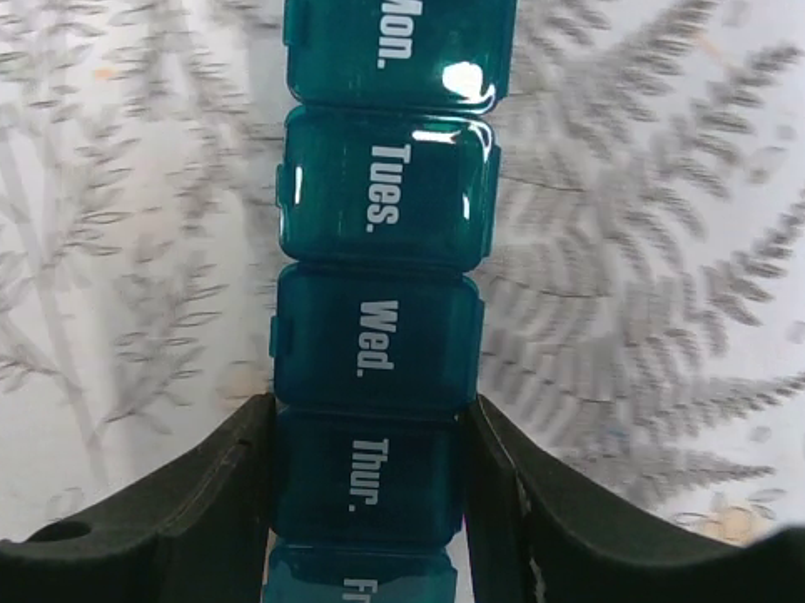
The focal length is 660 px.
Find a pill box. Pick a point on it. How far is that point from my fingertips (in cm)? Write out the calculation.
Where the fingertips would meet: at (370, 409), depth ≈ 14.9 cm
Pill box: at (381, 187), depth ≈ 12.0 cm
Ahead = object depth - fingertip depth = 12.0 - 14.9 = -2.9 cm
Right of the fingertips ≈ 0.2 cm
Down from the fingertips ≈ -4.4 cm
Distance = sqrt(ahead^2 + right^2 + down^2) = sqrt((-2.9)^2 + 0.2^2 + (-4.4)^2) = 5.3 cm
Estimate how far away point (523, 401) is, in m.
0.153
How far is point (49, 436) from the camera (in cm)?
15.4
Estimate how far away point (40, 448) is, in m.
0.155
